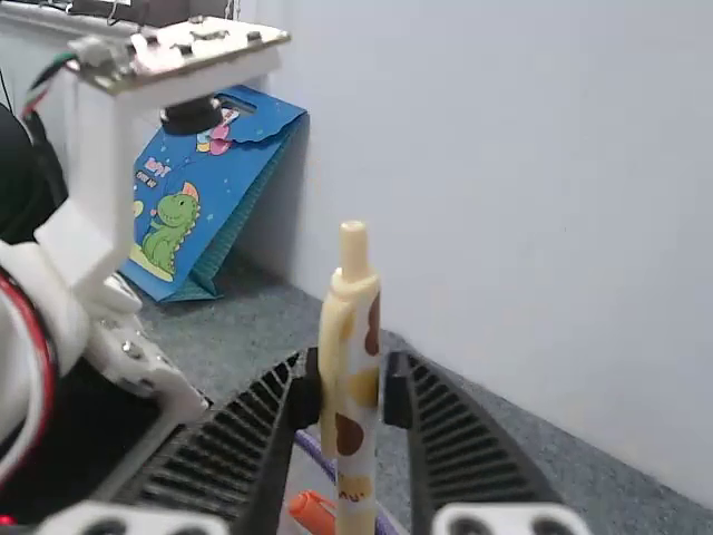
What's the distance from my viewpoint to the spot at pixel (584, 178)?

Approx. 42.7 cm

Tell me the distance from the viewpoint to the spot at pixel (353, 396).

Approx. 12.5 cm

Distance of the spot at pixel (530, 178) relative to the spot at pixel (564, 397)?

Approx. 20.6 cm

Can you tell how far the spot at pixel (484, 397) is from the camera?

Approx. 50.2 cm

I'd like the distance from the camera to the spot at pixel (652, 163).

Approx. 39.6 cm

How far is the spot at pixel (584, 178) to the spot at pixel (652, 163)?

Approx. 5.1 cm

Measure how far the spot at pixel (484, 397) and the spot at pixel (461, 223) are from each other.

Approx. 17.5 cm

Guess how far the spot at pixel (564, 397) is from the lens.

Approx. 47.2 cm

